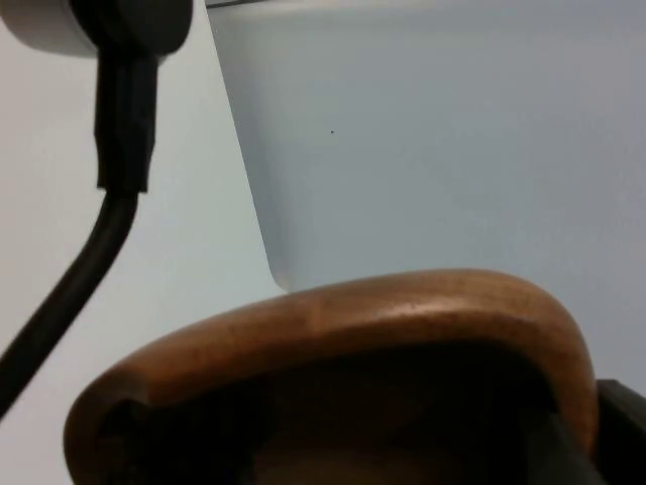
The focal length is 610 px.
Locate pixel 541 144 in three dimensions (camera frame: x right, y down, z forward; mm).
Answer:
(158, -83, 446)

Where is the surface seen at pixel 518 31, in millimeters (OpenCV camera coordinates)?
(132, -153, 416)

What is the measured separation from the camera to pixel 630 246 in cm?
45.5

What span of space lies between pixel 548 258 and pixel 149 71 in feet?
1.44

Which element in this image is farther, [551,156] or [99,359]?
[551,156]

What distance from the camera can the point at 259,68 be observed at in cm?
52.6

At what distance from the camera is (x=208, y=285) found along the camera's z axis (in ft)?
1.70

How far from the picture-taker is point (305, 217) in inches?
22.95

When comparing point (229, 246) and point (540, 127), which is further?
point (229, 246)

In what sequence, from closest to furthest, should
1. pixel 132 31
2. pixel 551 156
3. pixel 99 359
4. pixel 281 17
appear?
pixel 132 31
pixel 99 359
pixel 551 156
pixel 281 17

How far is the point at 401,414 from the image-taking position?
5.12 inches

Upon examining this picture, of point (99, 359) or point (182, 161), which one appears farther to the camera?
point (182, 161)

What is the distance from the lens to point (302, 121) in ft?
1.75

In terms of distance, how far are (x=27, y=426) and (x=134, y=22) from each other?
33.4cm

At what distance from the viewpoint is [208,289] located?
0.52 metres

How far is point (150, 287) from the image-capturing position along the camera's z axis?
0.45 meters

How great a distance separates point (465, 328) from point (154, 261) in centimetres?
38.1

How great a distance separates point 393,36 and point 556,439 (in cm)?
41.3

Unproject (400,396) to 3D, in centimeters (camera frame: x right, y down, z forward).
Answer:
(1.6, 2.8, 12.8)

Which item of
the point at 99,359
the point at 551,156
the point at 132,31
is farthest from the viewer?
the point at 551,156

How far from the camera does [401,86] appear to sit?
1.558 ft

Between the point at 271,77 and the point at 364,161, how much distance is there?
10.7 cm

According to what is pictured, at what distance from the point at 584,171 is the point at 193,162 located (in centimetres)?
29.4
